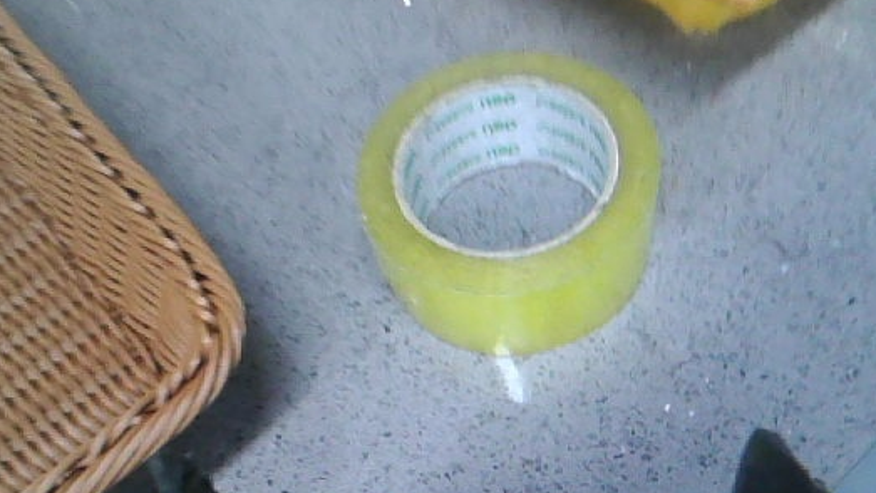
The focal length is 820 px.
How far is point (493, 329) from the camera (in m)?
0.295
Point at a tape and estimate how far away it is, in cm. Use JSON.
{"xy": [504, 109], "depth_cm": 32.8}
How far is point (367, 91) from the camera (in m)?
0.384
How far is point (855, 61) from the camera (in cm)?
35.9
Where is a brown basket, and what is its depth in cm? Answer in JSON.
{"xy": [103, 311], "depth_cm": 32.5}
